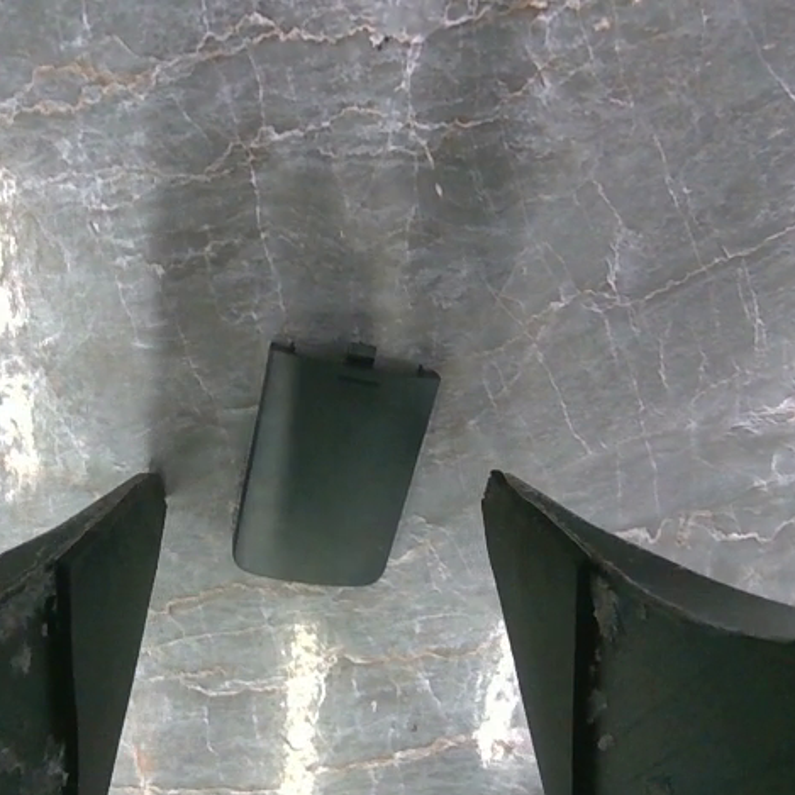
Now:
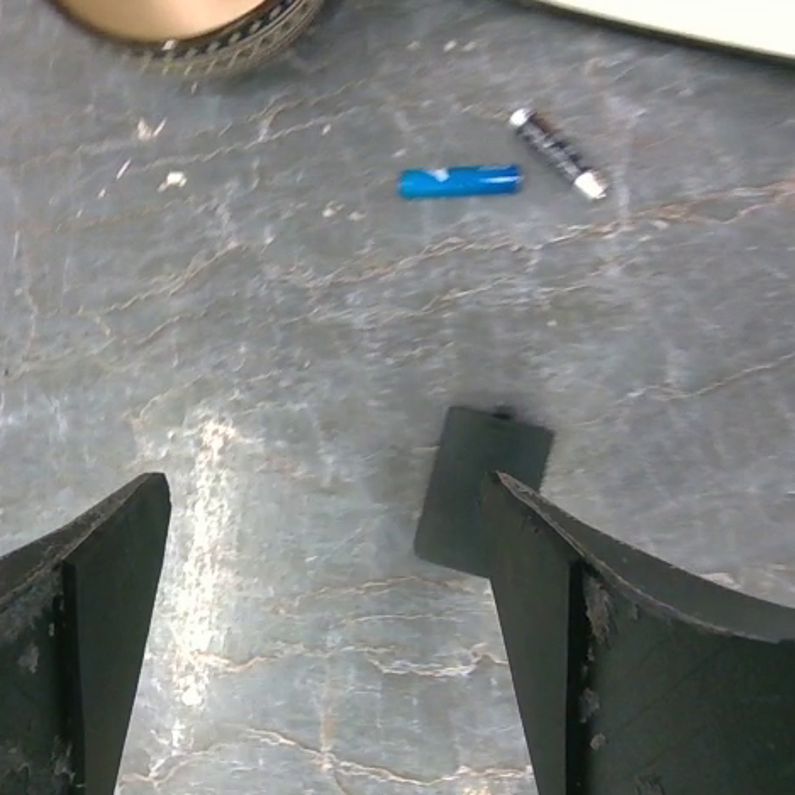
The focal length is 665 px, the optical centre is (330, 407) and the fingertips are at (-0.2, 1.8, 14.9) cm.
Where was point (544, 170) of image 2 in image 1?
out of view
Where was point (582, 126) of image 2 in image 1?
out of view
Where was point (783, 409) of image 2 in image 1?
[754, 315]
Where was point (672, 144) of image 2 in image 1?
out of view
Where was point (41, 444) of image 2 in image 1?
out of view
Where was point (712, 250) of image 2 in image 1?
[707, 49]
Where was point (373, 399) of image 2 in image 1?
[139, 338]
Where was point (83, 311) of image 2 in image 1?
out of view
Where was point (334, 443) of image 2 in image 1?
[83, 415]
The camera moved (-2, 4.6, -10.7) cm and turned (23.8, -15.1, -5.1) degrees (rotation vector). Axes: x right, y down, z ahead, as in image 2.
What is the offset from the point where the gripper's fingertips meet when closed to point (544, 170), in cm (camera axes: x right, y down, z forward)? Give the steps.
Same point in image 1: out of view, so can't triangulate
Depth by eye ≈ 24.1 cm
Right of the camera = (x − centre x) × depth ÷ focal length = (544 − 330) × 24.1 ÷ 665 = 7.8 cm
Down from the camera = (y − centre y) × depth ÷ focal length = (170 − 407) × 24.1 ÷ 665 = -8.6 cm
From the fingertips = (right, down, depth) − fingertips = (7.8, -8.6, 24.1) − (-0.2, 1.8, 14.9) = (8.0, -10.4, 9.2) cm
Between the fingers? no
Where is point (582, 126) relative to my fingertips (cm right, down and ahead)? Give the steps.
Same point in image 1: out of view, so can't triangulate
Depth by eye ≈ 23.9 cm
Right of the camera = (x − centre x) × depth ÷ focal length = (582 − 330) × 23.9 ÷ 665 = 9.1 cm
Down from the camera = (y − centre y) × depth ÷ focal length = (126 − 407) × 23.9 ÷ 665 = -10.1 cm
From the fingertips = (right, down, depth) − fingertips = (9.1, -10.1, 23.9) − (-0.2, 1.8, 14.9) = (9.3, -11.9, 9.0) cm
Between the fingers? no
